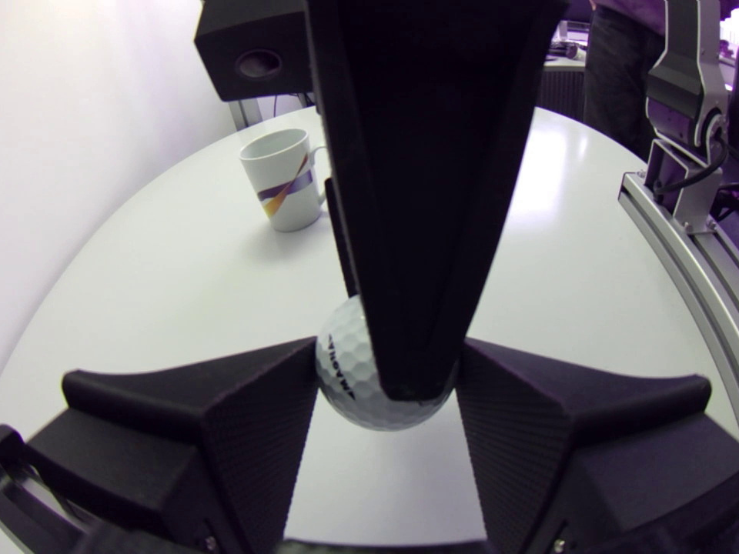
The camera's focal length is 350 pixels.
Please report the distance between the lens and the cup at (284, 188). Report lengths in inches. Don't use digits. fourteen inches
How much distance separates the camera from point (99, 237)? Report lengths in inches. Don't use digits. twenty inches
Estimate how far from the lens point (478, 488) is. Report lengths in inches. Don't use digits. four inches
